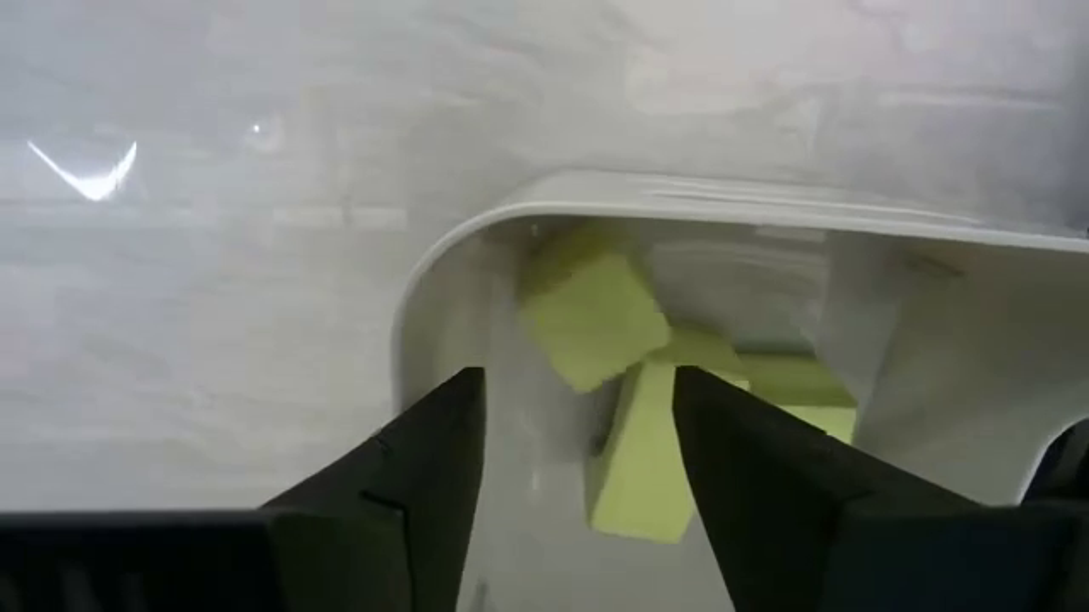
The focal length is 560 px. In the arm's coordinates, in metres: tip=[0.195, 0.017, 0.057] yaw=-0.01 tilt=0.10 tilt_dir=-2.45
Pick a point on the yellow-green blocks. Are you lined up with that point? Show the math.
Yellow-green blocks: at (621, 359)
Where the gripper would land: (592, 320)
Gap right in the picture ≈ 0.008 m
Gap up in the picture ≈ -0.010 m
Picture right, in the arm's axes = (cos(yaw), sin(yaw)) = (cos(-0.01), sin(-0.01)) = (1.000, -0.010)
Picture up, in the arm's axes = (-sin(yaw), cos(yaw)) = (0.010, 1.000)
Move = gap right · picture right + gap up · picture up = 0.008 · (1.000, -0.010) + (-0.010) · (0.010, 1.000) = (0.008, -0.010) m
New position = tip + move = (0.195, 0.017) + (0.008, -0.010) = (0.203, 0.007) m
Length of the move = √(0.008² + (-0.010)²) = 0.013 m
Lined up (within 0.02 m)? 0.013 < 0.02, so yes
